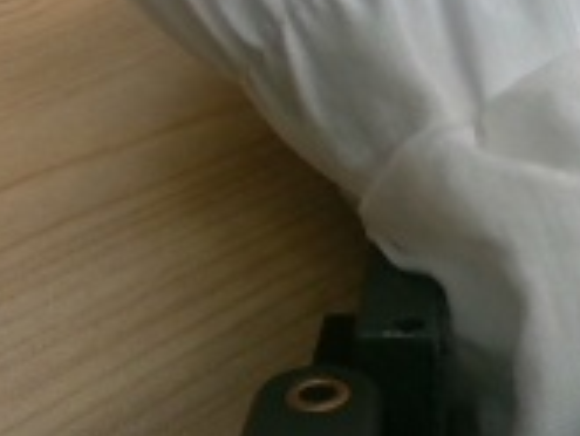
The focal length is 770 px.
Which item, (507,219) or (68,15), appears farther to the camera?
(68,15)

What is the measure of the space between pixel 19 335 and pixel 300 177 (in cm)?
4.1

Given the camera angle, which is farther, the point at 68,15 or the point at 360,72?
the point at 68,15

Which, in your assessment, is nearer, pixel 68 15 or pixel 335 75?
pixel 335 75

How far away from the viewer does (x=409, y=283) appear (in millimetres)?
86

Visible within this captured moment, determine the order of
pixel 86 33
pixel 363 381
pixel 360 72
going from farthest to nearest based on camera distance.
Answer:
pixel 86 33 → pixel 360 72 → pixel 363 381

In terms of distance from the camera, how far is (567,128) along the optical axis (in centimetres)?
8.9

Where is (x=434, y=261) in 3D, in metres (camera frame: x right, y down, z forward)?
(0.017, 0.005, 0.087)

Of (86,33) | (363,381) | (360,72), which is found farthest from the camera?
(86,33)

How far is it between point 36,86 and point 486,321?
3.01 inches

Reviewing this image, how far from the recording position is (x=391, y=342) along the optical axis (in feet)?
0.249

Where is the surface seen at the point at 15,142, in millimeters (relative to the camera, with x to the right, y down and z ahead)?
(-38, -10, 116)

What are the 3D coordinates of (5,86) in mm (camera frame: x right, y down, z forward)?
(-40, -19, 121)

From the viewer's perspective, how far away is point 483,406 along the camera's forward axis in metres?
0.080

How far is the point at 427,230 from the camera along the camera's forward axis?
0.088 meters

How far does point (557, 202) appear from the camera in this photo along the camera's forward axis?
0.084 m

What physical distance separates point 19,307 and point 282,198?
0.119 feet

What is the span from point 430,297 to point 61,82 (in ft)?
0.225

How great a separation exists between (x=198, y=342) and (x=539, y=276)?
47 millimetres

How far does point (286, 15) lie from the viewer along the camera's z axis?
3.69 inches

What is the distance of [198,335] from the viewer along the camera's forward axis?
0.105 metres

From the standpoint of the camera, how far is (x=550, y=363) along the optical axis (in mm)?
76

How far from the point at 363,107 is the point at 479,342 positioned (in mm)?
32
